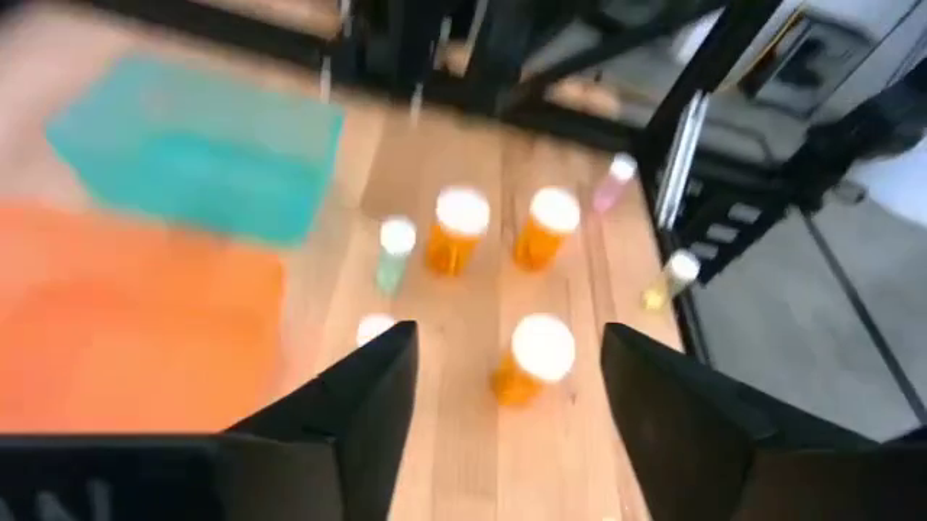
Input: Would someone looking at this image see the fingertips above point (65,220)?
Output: no
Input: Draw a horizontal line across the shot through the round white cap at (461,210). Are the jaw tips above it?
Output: no
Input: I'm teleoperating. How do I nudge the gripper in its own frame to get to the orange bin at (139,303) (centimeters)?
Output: left 24.7; down 8.5; forward 20.7
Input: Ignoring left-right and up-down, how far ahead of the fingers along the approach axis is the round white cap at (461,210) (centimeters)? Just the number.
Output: 28.5
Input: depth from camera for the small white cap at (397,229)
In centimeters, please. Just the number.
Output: 36.3
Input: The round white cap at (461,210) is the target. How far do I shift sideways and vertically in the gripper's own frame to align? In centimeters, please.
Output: left 1.6; down 3.5
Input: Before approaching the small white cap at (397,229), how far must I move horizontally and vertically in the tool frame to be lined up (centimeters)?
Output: left 6.5; down 4.3
